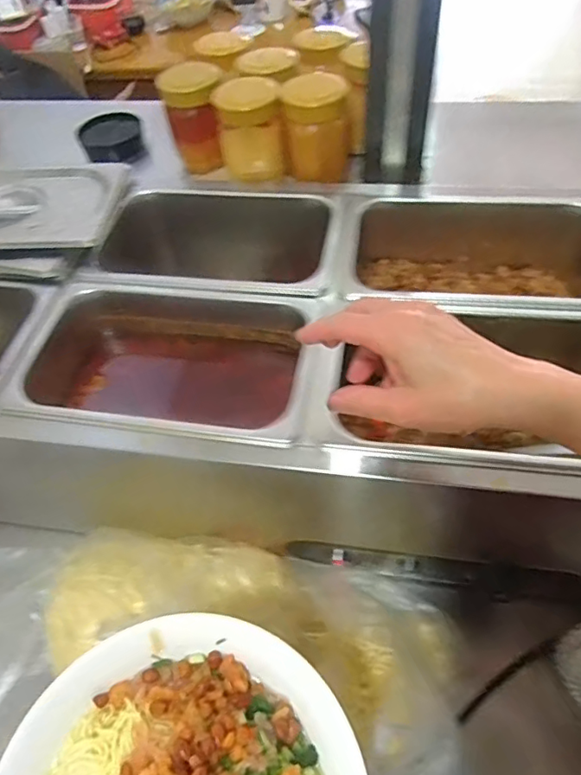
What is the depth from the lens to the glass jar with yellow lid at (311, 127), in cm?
62.1
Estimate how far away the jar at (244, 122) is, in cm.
61.6
